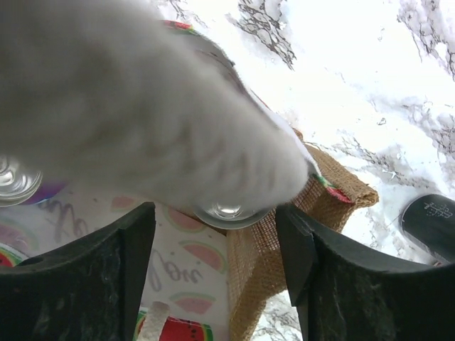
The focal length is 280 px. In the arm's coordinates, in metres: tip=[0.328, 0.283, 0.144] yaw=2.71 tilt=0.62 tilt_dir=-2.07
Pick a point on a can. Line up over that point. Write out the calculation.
Can: pixel (427, 222)
Going straight down, the gripper lands at: (213, 156)
Error right in the image ~ 0.201 m
Error up in the image ~ -0.059 m
Image right, in the arm's axes = (cos(yaw), sin(yaw)) = (cos(2.71), sin(2.71)) = (-0.908, 0.418)
Image up, in the arm's axes = (-sin(yaw), cos(yaw)) = (-0.418, -0.908)
Move = error right * image right + error up * image up = 0.201 * (-0.908, 0.418) + (-0.059) * (-0.418, -0.908) = (-0.158, 0.138) m
Target = tip + move = (0.328, 0.283) + (-0.158, 0.138) = (0.170, 0.421) m
Length of the move = sqrt((-0.158)**2 + 0.138**2) = 0.210 m
Lined up before the move (within 0.02 m)? 0.210 >= 0.02, so no
